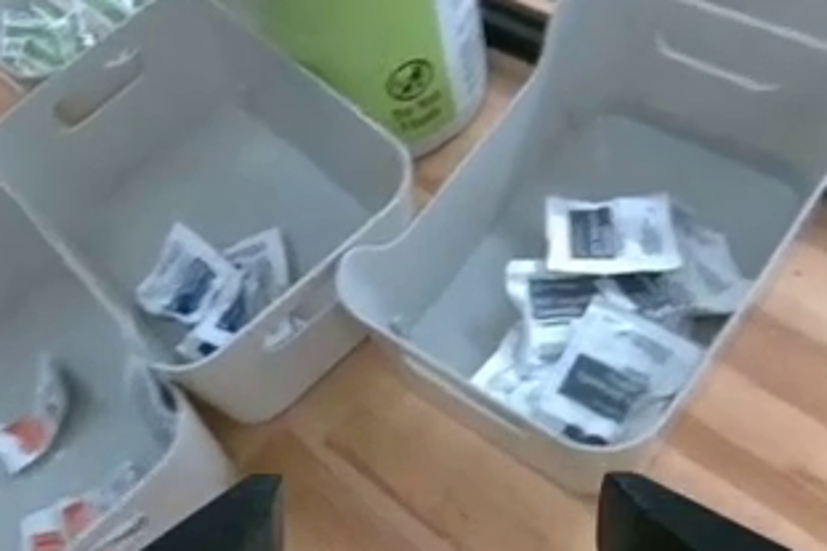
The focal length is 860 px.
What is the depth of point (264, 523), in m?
0.091
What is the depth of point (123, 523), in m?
0.330
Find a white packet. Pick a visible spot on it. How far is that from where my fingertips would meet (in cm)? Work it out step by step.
Where the fingertips would meet: at (455, 502), depth ≈ 10.9 cm
White packet: at (612, 235), depth ≈ 38.7 cm
Ahead = object depth - fingertip depth = 38.7 - 10.9 = 27.8 cm
Right of the fingertips ≈ 9.8 cm
Down from the fingertips ≈ -7.3 cm
Distance = √(ahead² + right² + down²) = √(27.8² + 9.8² + (-7.3)²) = 30.4 cm
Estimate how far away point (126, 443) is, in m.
0.415
